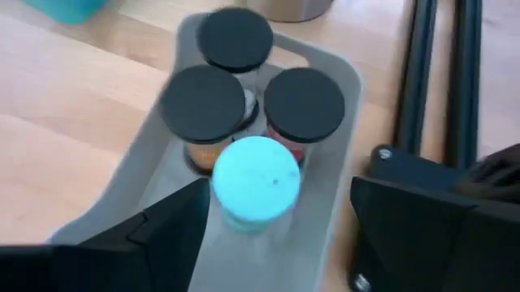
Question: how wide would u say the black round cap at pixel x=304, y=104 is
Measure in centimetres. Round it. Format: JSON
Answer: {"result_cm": 5}

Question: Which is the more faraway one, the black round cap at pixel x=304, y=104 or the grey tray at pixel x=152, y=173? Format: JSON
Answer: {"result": "grey tray"}

